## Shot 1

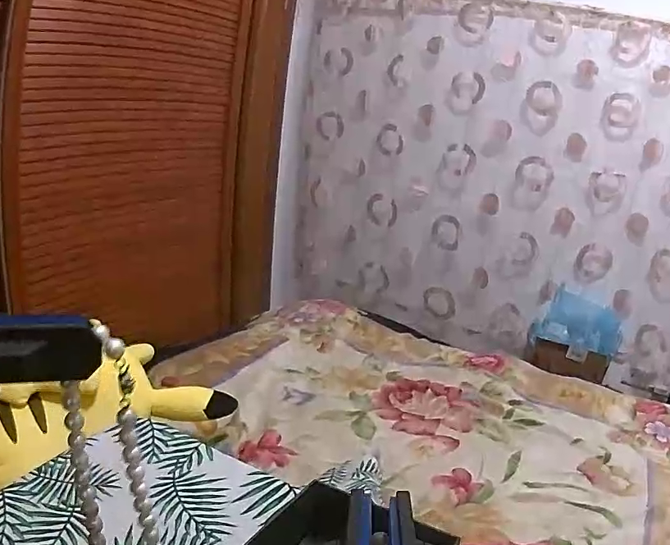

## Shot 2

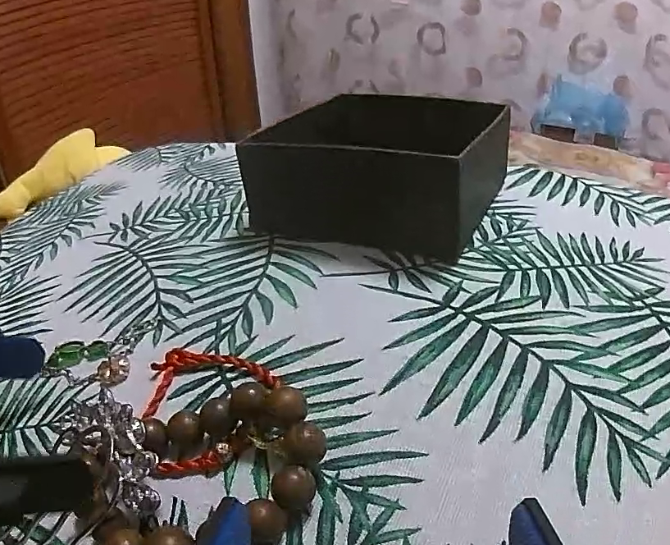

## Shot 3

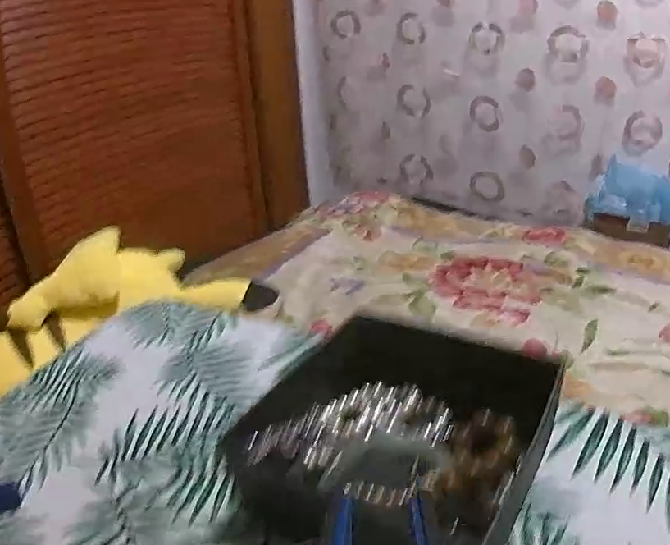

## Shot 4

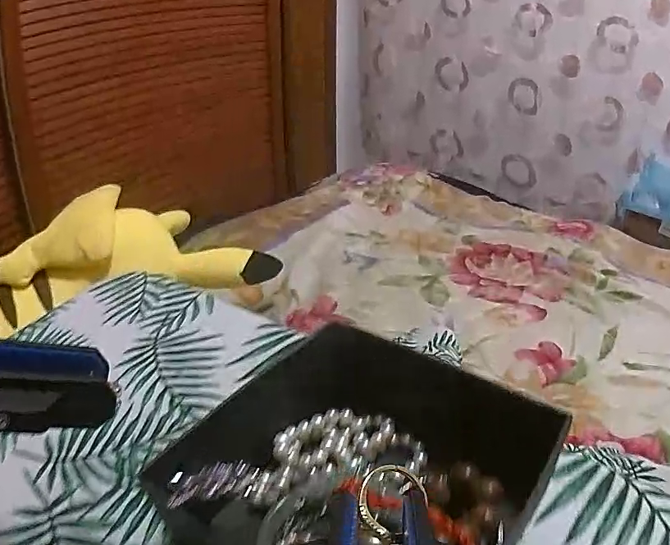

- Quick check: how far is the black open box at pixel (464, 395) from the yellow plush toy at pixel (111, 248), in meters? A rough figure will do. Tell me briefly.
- approx 0.61 m
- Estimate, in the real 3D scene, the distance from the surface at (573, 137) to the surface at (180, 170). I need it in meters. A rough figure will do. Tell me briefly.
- It comes to 1.44 m.
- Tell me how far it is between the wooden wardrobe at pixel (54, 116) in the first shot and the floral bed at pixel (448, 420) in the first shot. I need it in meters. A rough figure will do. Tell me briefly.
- Close to 1.12 m.
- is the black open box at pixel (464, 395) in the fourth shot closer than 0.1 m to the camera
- Nope.
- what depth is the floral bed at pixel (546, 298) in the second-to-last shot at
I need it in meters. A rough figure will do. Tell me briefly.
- Looks like 1.00 m.
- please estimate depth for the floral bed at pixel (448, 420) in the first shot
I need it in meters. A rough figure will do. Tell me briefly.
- 1.13 m or so.
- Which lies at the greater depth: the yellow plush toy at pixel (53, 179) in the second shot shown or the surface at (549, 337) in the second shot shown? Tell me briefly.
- The yellow plush toy at pixel (53, 179) in the second shot shown is deeper.
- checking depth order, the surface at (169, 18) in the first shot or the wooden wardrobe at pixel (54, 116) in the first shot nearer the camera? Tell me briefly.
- The wooden wardrobe at pixel (54, 116) in the first shot is nearer the lens.
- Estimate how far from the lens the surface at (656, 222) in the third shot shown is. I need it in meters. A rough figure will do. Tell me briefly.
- Depth: 1.59 m.
